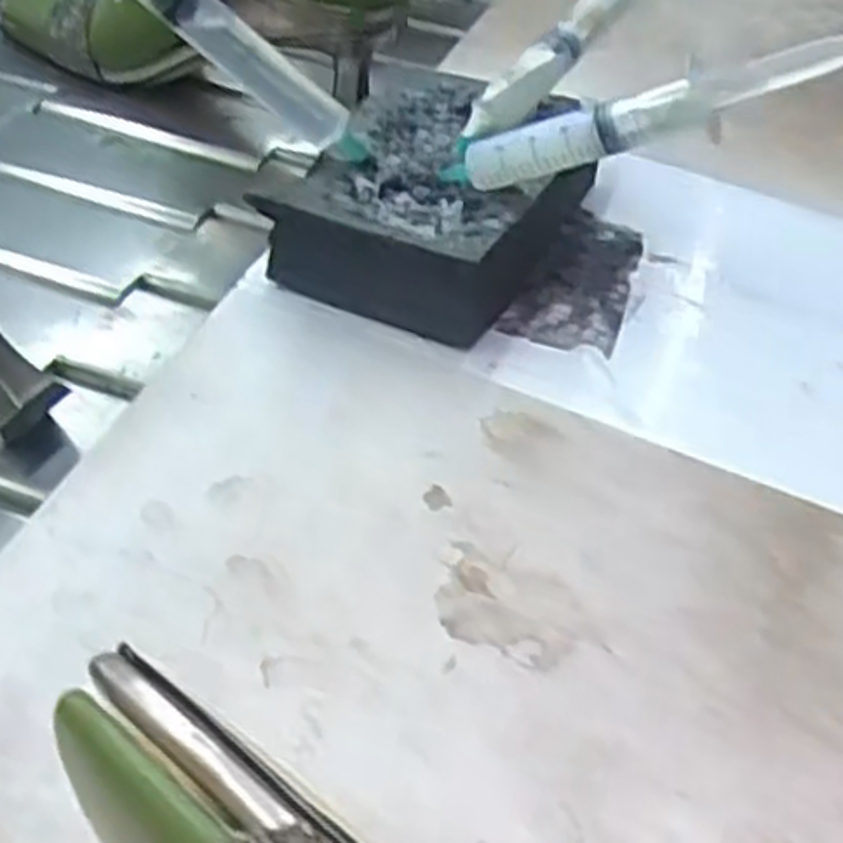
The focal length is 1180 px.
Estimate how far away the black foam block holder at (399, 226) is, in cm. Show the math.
Endpoints: (267, 158), (496, 322)
True span ≈ 10.1 cm
Span in the image = √((496 - 267)² + (322 - 158)²) = 282 px
Distance from the camera = focal length · true span / span in the image = 1180 · 10.1 / 282 = 42.3 cm
